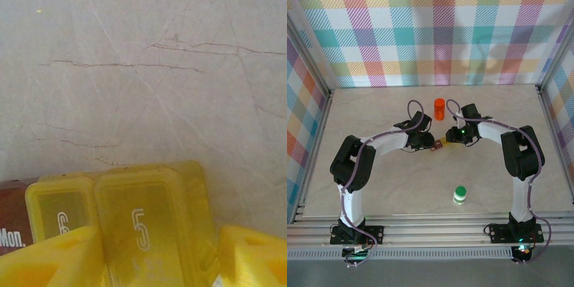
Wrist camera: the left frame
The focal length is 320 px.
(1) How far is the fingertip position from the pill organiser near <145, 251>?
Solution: Approximately 0.009 metres.
